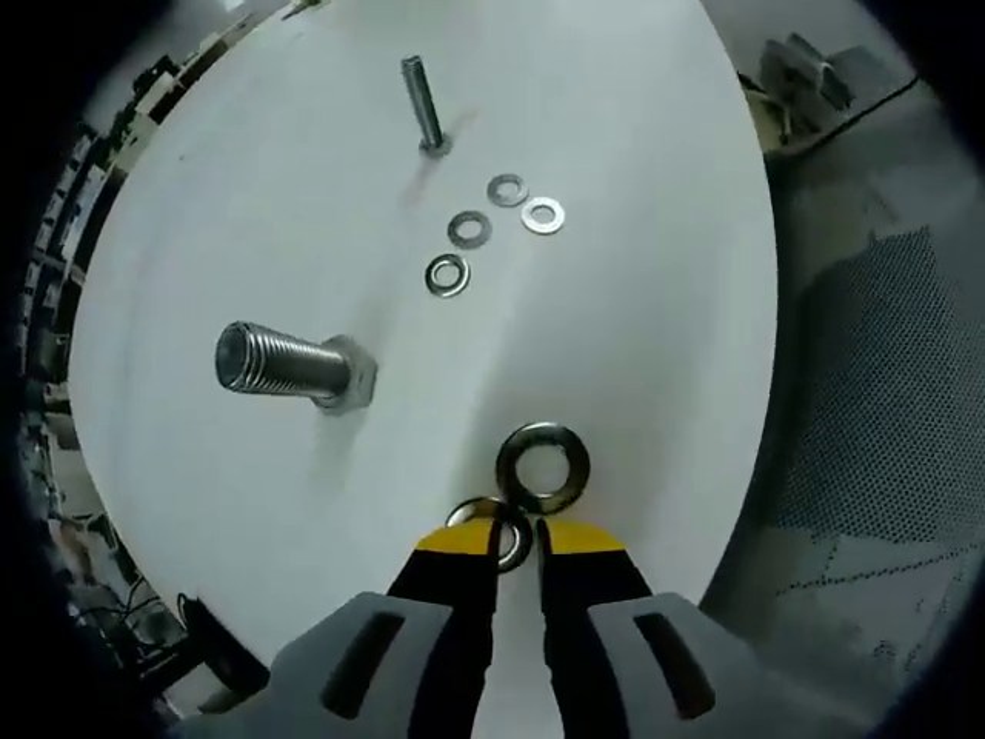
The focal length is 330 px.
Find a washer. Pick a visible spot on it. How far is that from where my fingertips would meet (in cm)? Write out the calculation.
Where the fingertips would meet: pixel (506, 500), depth ~ 12.4 cm
Washer: pixel (534, 434), depth ~ 12.8 cm
Ahead = object depth - fingertip depth = 12.8 - 12.4 = 0.4 cm
Right of the fingertips ~ 1.1 cm
Down from the fingertips ~ -2.7 cm
Straight-line distance = sqrt(ahead**2 + right**2 + down**2) = sqrt(0.4**2 + 1.1**2 + (-2.7)**2) = 2.9 cm
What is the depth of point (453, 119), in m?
0.14
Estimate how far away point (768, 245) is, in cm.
13.4
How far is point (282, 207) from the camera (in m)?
0.14
